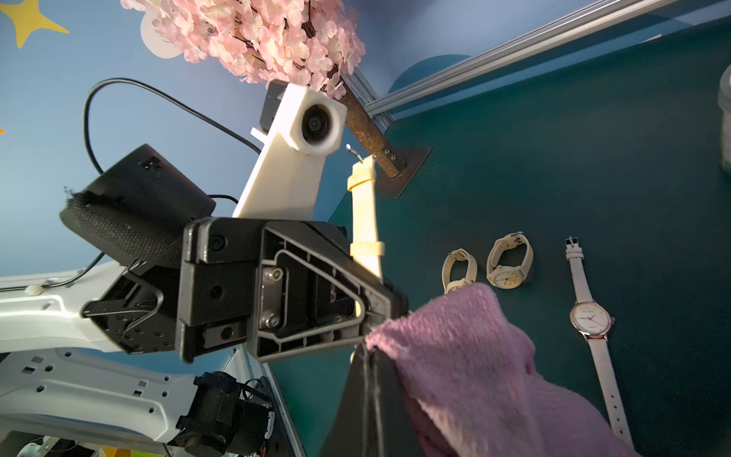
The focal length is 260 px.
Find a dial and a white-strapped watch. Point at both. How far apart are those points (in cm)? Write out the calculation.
Dial: pixel (590, 316), depth ≈ 24.2 cm
White-strapped watch: pixel (503, 277), depth ≈ 30.2 cm
Difference in the image plane ≈ 5.4 cm
Depth difference = 30.2 − 24.2 = 6.0 cm
Straight-line distance = √(difference in the image plane² + depth difference²) = √(5.4² + 6.0²) = 8.1 cm
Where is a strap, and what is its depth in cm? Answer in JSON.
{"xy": [458, 254], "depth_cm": 37.4}
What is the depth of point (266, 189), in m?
0.141
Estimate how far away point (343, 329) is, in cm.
11.0
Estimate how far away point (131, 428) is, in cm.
33.1
